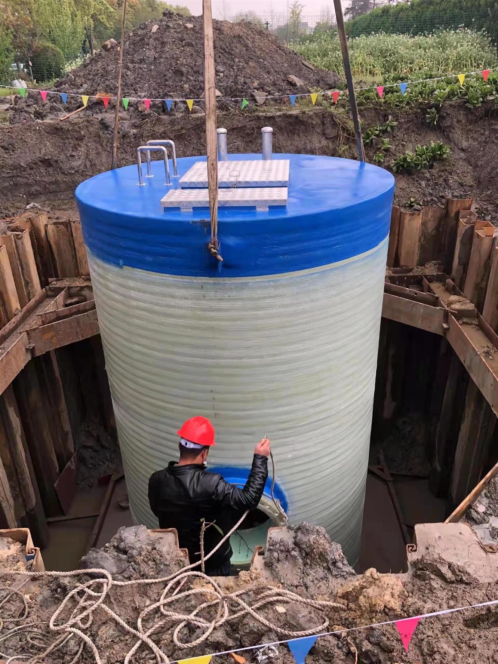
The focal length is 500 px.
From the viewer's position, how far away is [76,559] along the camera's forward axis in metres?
6.89

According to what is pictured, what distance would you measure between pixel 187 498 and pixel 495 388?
3260 mm

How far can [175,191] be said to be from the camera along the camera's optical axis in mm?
3980

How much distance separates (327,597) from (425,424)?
5.84 metres

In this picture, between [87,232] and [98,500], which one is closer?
[87,232]

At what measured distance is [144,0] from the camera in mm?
69750

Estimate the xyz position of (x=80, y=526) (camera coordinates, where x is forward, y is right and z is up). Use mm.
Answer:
(7414, -2516, -2901)

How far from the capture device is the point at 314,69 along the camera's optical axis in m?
19.9

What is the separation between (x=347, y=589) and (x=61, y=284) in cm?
648

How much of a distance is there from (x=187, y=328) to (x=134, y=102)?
48.9ft

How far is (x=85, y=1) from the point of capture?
49156 millimetres

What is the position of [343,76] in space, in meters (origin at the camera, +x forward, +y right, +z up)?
(20.72, 3.92, 10.67)

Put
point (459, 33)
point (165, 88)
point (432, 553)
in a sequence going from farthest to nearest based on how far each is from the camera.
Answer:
1. point (459, 33)
2. point (165, 88)
3. point (432, 553)

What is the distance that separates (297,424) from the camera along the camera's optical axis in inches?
163

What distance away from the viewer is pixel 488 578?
9.34ft

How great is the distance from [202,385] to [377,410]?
5068mm

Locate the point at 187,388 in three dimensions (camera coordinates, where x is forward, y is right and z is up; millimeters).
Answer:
(3979, -490, -454)

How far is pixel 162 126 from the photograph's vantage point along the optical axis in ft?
50.3

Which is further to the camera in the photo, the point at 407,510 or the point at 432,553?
the point at 407,510

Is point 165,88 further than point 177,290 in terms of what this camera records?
Yes

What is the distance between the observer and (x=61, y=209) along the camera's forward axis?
14555mm

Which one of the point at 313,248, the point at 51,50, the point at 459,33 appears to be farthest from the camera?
the point at 51,50

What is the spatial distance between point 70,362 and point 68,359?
0.26ft
